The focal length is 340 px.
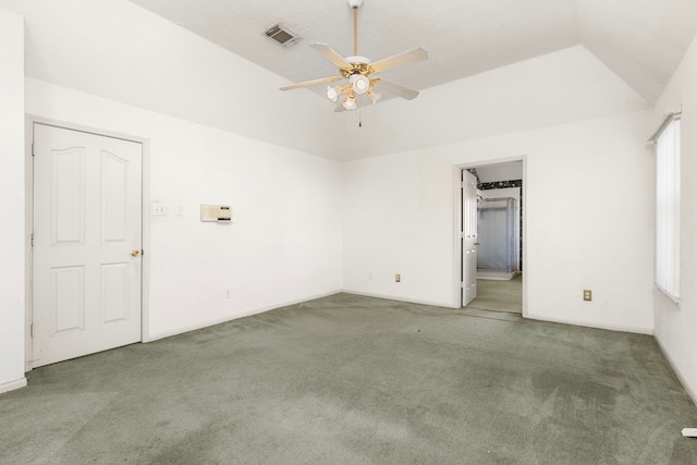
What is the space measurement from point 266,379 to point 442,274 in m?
3.28

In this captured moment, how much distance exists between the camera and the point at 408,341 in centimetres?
356

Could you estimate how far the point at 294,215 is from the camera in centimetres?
532

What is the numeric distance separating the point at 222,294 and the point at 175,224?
1.06 m

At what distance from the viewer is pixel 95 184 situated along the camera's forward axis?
125 inches

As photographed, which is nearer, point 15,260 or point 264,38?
point 15,260

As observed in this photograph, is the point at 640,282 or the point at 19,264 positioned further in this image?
the point at 640,282

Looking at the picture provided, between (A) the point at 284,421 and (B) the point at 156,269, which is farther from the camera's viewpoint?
(B) the point at 156,269

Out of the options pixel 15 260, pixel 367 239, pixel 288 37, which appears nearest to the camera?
pixel 15 260

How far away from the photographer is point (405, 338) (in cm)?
367

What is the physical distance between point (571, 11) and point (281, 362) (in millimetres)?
3961

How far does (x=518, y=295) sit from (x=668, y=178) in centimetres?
343

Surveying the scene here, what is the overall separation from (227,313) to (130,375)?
162cm

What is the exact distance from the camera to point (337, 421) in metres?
2.06

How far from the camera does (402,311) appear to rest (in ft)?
15.8

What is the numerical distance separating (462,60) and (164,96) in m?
3.22

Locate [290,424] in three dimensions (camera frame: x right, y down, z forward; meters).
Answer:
(-0.35, 1.17, 2.04)

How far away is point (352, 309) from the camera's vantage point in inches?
195

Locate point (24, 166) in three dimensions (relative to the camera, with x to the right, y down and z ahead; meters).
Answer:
(-2.41, -0.49, 2.49)

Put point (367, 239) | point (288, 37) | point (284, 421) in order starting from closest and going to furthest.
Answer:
point (284, 421)
point (288, 37)
point (367, 239)

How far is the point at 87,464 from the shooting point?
1682mm

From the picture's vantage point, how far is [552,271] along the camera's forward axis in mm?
4246

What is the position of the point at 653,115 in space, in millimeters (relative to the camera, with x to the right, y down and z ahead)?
(3277, -1250, 3596)
